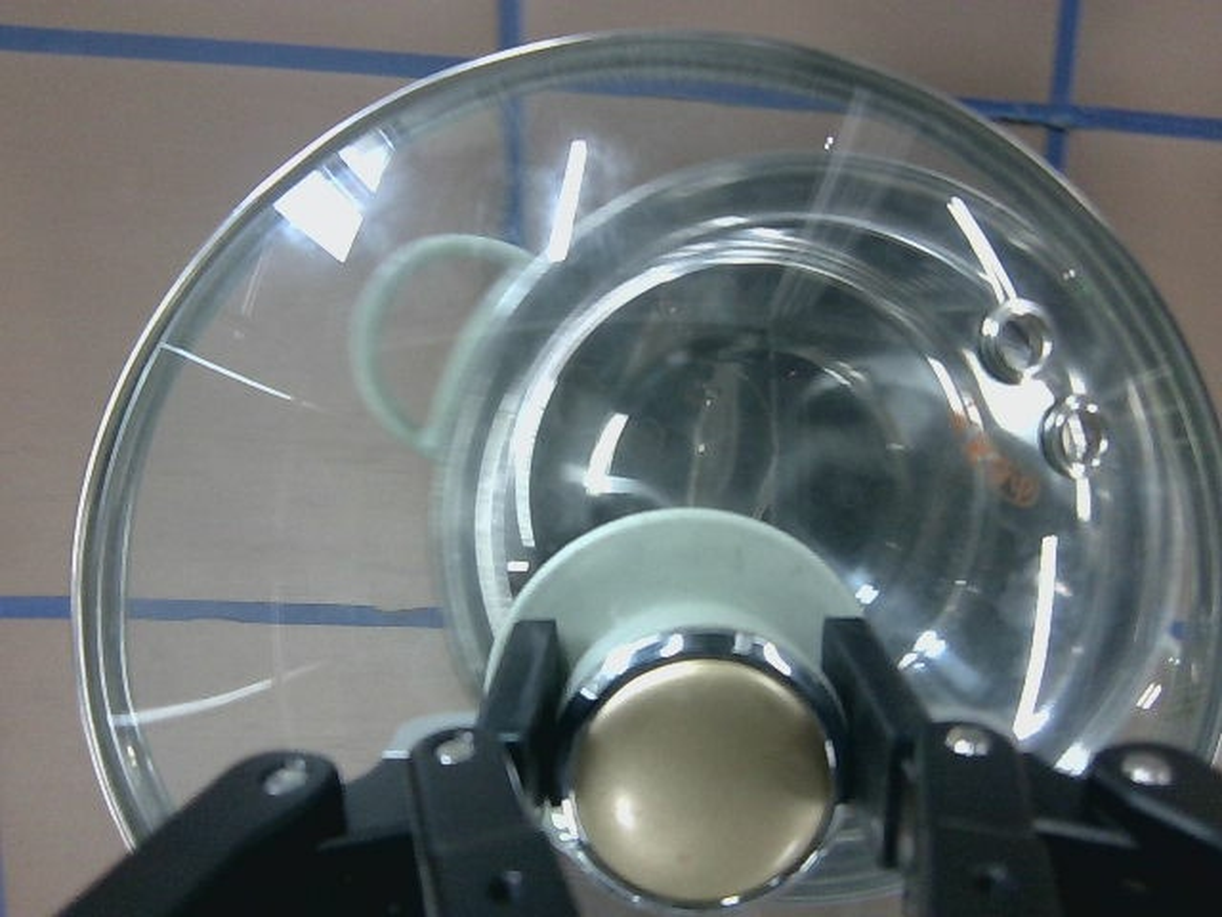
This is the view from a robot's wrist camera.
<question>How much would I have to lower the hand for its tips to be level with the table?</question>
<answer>~24.6 cm</answer>
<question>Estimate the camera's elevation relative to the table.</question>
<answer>~39.6 cm</answer>
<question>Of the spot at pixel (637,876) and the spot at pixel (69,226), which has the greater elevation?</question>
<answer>The spot at pixel (637,876)</answer>
